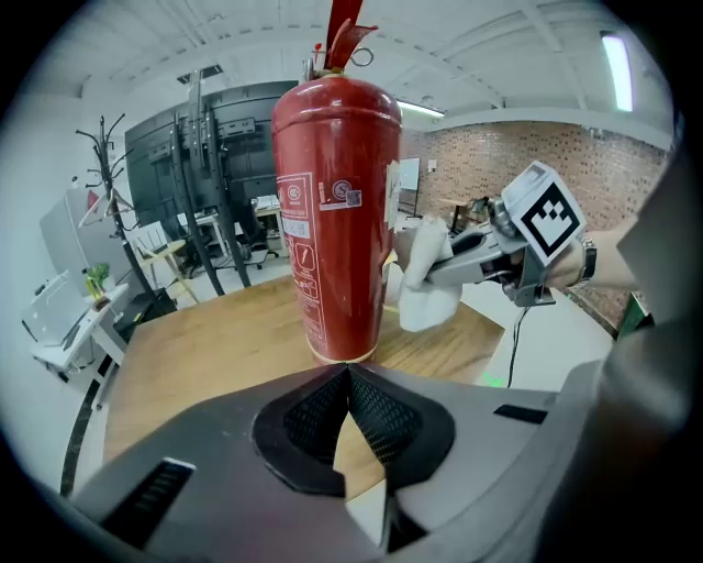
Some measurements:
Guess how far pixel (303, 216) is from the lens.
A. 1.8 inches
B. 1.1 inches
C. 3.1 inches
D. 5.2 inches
D.

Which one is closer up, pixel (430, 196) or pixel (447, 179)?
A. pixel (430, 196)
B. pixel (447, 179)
B.

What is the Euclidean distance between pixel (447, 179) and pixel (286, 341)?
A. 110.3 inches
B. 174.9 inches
B.

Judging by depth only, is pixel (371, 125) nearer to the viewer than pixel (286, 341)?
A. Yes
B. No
A.

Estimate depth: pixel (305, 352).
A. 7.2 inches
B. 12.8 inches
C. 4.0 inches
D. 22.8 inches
B.

